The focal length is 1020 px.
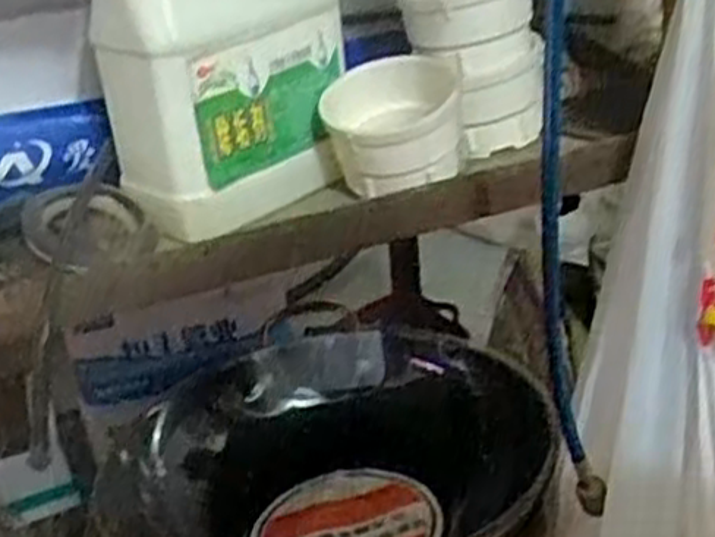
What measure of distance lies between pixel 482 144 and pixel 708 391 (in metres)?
0.193

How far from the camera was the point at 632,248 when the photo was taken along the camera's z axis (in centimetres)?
57.4

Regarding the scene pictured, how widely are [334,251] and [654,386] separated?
20.1cm

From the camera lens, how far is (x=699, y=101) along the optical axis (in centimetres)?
53.2

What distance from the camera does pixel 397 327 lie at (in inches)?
36.54

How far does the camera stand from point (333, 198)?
63.2cm

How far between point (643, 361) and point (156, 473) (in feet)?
1.239

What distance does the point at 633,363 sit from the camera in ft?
1.948

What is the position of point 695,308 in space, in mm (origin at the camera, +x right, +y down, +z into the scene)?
(183, 22, 560)

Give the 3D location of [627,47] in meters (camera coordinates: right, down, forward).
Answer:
(0.183, -0.149, 0.698)

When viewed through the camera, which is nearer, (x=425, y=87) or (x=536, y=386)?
(x=425, y=87)

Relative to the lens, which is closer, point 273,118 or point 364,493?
point 273,118

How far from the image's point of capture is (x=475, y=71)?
595mm

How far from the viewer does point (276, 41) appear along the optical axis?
562 mm

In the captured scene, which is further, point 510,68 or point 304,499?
point 304,499

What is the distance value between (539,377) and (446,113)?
37.9 cm

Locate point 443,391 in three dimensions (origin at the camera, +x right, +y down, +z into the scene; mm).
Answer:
(72, 104, 869)

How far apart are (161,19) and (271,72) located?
68 millimetres

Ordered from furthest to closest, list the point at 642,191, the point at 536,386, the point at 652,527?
1. the point at 536,386
2. the point at 652,527
3. the point at 642,191

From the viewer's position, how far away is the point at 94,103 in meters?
0.631

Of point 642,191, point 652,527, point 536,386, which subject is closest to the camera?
point 642,191

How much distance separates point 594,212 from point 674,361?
9.8cm

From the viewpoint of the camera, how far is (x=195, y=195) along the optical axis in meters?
0.557
